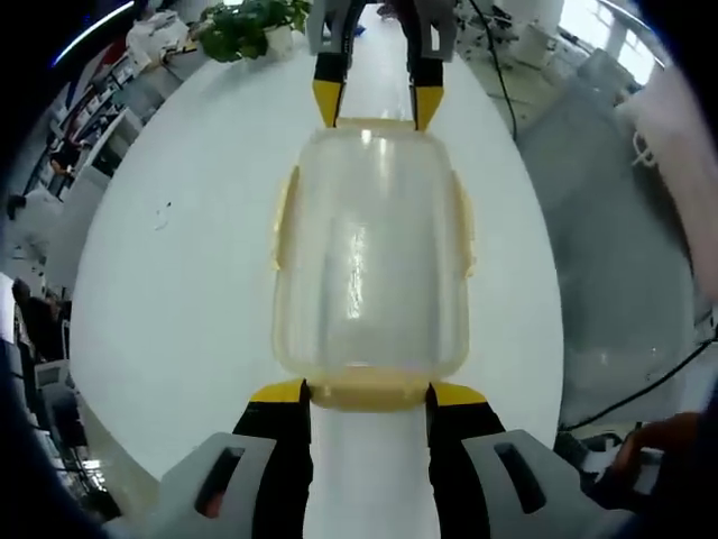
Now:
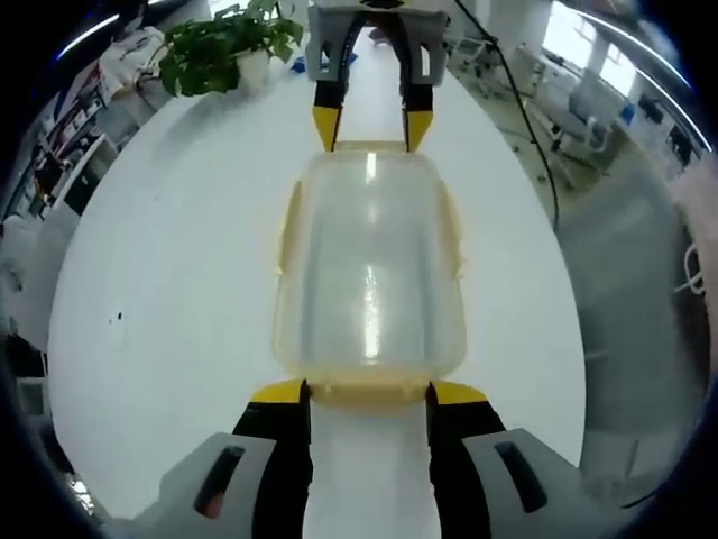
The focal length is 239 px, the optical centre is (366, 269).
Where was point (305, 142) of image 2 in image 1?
hidden
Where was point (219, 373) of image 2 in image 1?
[252, 210]
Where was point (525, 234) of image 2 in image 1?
[481, 133]
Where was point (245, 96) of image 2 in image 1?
[271, 61]
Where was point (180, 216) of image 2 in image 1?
[227, 135]
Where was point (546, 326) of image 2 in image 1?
[499, 186]
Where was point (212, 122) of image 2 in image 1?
[245, 81]
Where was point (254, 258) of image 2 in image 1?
[286, 145]
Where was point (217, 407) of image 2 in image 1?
[244, 234]
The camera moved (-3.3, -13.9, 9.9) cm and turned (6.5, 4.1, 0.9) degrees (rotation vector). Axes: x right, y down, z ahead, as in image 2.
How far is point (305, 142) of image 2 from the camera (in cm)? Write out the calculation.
Same point in image 1: hidden, so can't triangulate
Depth by eye ≈ 30.4 cm
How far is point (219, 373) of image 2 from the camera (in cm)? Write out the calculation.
Same point in image 1: (252, 210)
Lens distortion: too large to triangulate
Depth by eye ≈ 17.6 cm
